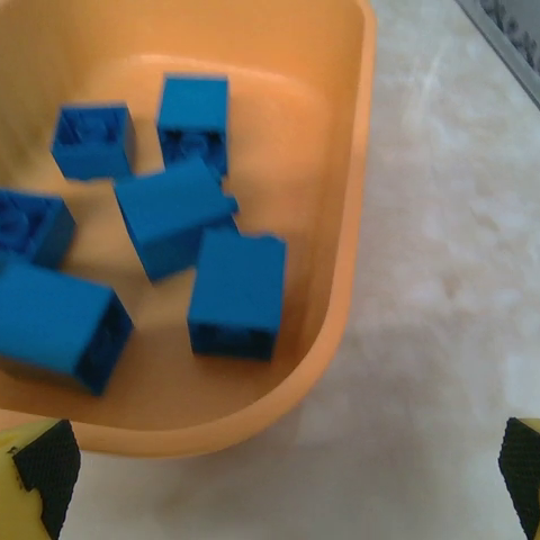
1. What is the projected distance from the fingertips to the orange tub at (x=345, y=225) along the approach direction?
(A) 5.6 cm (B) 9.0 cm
(A) 5.6 cm
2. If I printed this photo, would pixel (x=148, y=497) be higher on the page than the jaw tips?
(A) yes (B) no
(B) no
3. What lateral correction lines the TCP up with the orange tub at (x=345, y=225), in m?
0.016 m right
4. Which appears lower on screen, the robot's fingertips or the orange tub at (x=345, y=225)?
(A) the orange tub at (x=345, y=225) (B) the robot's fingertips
(B) the robot's fingertips
